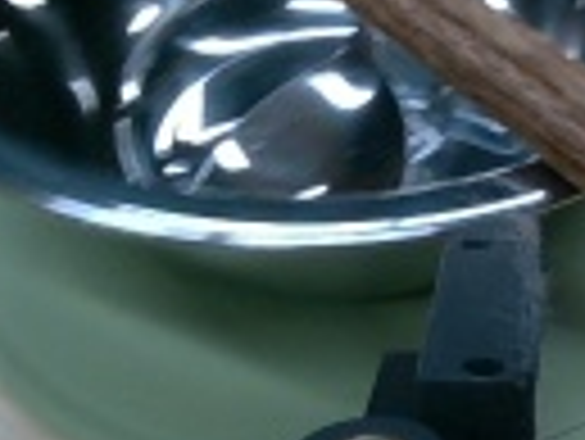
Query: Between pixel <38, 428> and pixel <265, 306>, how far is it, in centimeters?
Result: ~3.9 centimeters.
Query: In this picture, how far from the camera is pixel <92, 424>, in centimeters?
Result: ~15.9 centimeters.
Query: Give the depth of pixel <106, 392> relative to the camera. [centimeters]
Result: ~16.3 centimeters.
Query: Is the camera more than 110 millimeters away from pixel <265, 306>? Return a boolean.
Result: True
